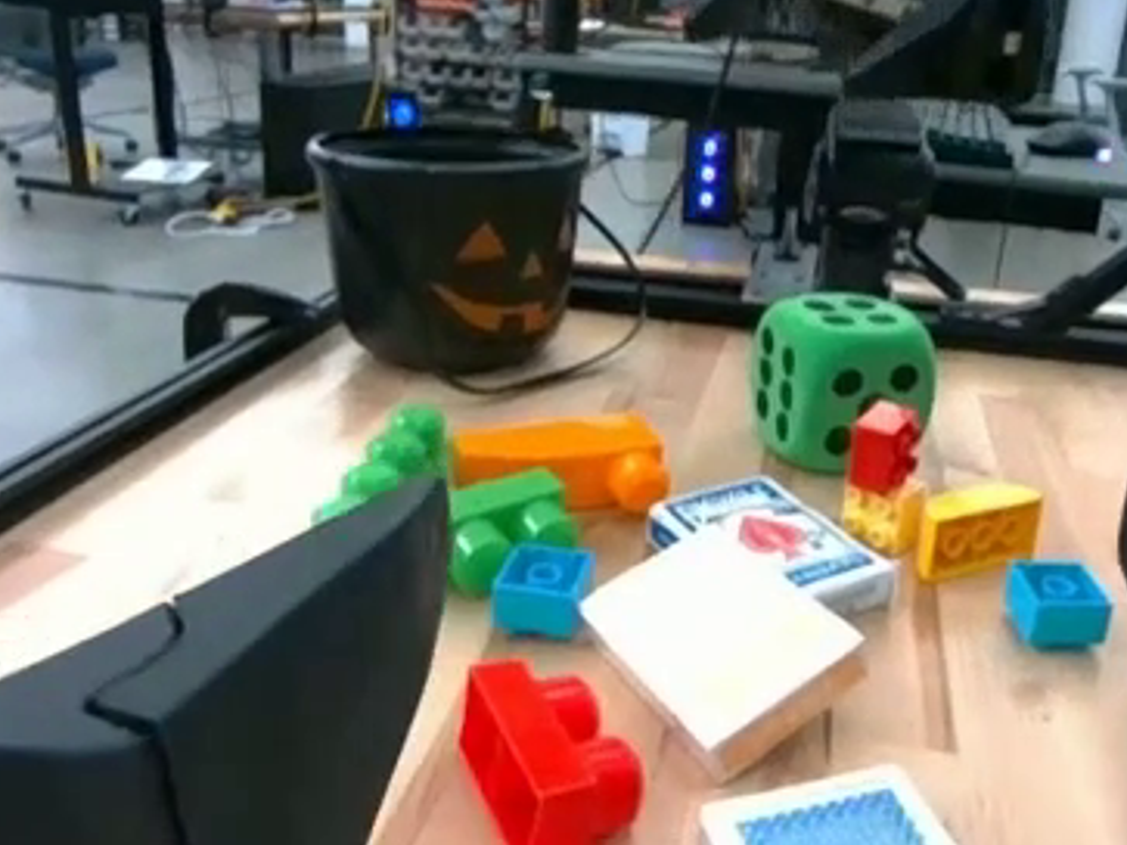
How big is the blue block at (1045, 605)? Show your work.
Real size ≈ 4.0 cm
Endpoints: (1007, 605), (1109, 605)
Apparent size = 1109 − 1007 = 102 px
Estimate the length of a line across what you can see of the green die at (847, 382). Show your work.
Real size ≈ 10.3 cm
Endpoints: (752, 382), (936, 382)
Apparent size = 936 − 752 = 184 px
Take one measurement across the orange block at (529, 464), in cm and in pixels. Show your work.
Real size ≈ 10.0 cm
Endpoints: (454, 464), (662, 464)
Apparent size = 662 − 454 = 208 px
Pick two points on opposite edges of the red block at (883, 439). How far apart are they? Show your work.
Real size ≈ 4.1 cm
Endpoints: (883, 402), (883, 492)
Apparent size = 492 − 402 = 90 px
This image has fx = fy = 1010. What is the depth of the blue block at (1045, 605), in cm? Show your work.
Distance = focal length × real size / apparent size = 1010 × 4.0 / 102 = 39.6 cm
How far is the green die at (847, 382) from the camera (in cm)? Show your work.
Distance = focal length × real size / apparent size = 1010 × 10.3 / 184 = 56.5 cm
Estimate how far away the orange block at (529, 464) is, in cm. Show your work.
Distance = focal length × real size / apparent size = 1010 × 10.0 / 208 = 48.6 cm
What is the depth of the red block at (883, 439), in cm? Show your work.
Distance = focal length × real size / apparent size = 1010 × 4.1 / 90 = 46.0 cm
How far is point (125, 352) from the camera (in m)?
2.73
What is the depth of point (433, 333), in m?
0.62
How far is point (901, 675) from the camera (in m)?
0.39
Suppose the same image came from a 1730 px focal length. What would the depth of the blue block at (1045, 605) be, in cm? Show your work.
Distance = focal length × real size / apparent size = 1730 × 4.0 / 102 = 67.8 cm
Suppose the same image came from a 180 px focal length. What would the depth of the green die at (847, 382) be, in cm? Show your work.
Distance = focal length × real size / apparent size = 180 × 10.3 / 184 = 10.1 cm
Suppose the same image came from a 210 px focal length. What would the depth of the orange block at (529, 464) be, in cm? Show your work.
Distance = focal length × real size / apparent size = 210 × 10.0 / 208 = 10.1 cm
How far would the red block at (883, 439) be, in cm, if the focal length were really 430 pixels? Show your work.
Distance = focal length × real size / apparent size = 430 × 4.1 / 90 = 19.6 cm
